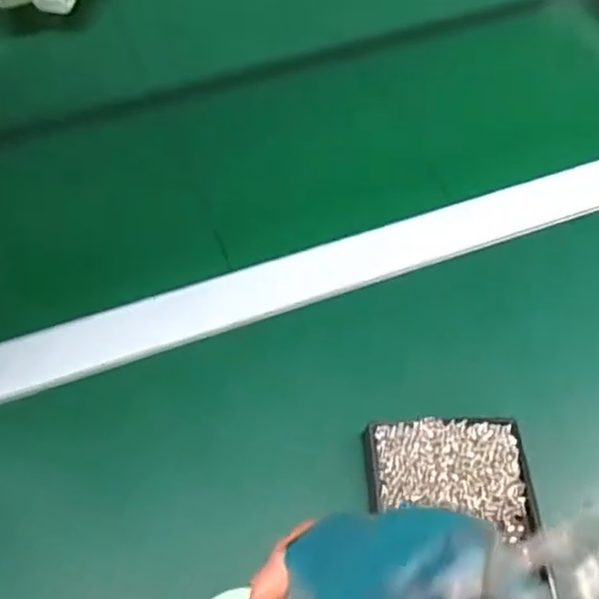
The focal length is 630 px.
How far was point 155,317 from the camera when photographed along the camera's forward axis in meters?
0.42

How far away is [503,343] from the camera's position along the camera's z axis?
481 mm

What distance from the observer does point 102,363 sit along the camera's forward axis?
404mm

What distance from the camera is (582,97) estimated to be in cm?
66.2

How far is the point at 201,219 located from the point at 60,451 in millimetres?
379

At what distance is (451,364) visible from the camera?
47.6cm

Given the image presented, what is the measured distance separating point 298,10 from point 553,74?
0.33 m

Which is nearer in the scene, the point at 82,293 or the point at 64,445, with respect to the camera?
the point at 64,445

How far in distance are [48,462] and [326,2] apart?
26.92 inches

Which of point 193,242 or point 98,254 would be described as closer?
point 98,254

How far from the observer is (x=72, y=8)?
579mm

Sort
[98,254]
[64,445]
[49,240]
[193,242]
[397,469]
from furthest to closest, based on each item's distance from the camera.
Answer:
[193,242] > [98,254] > [49,240] > [64,445] > [397,469]

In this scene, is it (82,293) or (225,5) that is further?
(225,5)

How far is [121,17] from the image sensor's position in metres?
0.63

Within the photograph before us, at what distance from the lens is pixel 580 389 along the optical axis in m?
0.49

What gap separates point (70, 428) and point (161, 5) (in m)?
0.47

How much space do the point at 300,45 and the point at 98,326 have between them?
547mm

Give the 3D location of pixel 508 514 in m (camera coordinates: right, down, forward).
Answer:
(0.117, 0.121, 0.363)

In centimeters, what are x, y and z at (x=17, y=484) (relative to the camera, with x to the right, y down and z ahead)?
(-18.5, 12.1, 40.4)

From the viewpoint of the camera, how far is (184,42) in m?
0.70

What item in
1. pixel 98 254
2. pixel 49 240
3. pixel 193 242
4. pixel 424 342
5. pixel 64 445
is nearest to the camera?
pixel 64 445

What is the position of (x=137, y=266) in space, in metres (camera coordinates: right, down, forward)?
(-0.180, -0.037, 0.693)

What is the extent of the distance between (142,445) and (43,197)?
0.776ft
